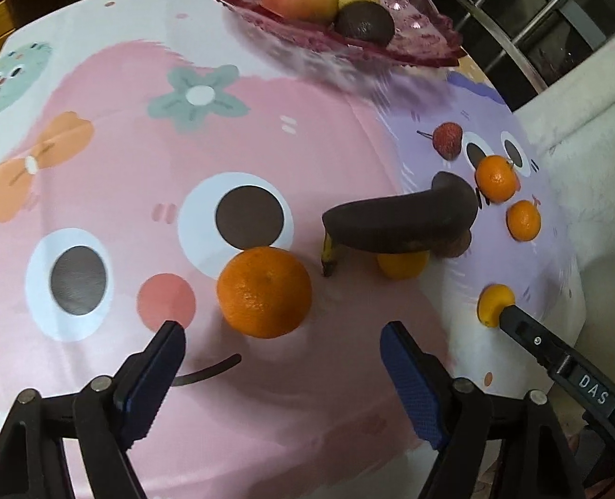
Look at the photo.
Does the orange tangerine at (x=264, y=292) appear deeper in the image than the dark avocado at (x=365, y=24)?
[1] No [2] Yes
1
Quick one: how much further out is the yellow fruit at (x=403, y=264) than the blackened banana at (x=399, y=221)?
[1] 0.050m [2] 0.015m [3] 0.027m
3
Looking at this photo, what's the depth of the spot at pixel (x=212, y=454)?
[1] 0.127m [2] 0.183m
1
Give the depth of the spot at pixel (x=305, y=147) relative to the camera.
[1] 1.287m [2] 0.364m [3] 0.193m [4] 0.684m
3
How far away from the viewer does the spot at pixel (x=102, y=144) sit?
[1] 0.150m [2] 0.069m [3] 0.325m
1
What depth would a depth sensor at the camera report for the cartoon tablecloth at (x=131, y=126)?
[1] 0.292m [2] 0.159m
2
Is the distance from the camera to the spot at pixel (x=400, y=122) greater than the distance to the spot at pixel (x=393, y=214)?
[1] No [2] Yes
2
